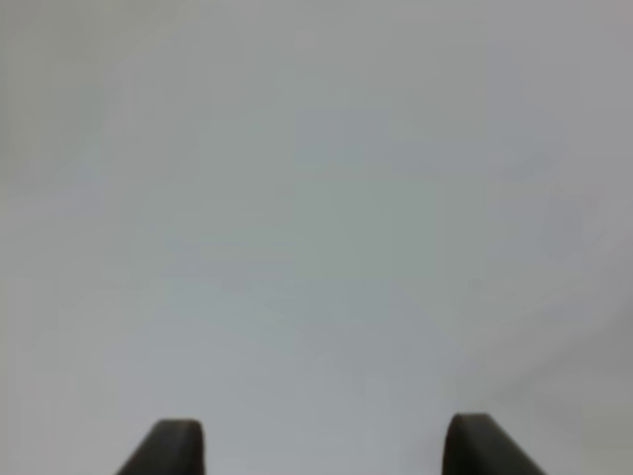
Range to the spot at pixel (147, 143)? The spot at pixel (147, 143) sits 21.1cm from the camera.
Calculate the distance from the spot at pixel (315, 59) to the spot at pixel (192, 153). Between the spot at pixel (315, 59) and the spot at pixel (192, 153), the distance is 3.6cm.
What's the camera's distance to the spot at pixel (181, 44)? The distance from the camera to the spot at pixel (181, 44) is 21.1cm.
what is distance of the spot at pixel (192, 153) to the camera The camera is separated from the spot at pixel (192, 153) by 21.2cm.
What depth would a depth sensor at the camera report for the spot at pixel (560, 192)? The spot at pixel (560, 192) sits 21.9cm from the camera.
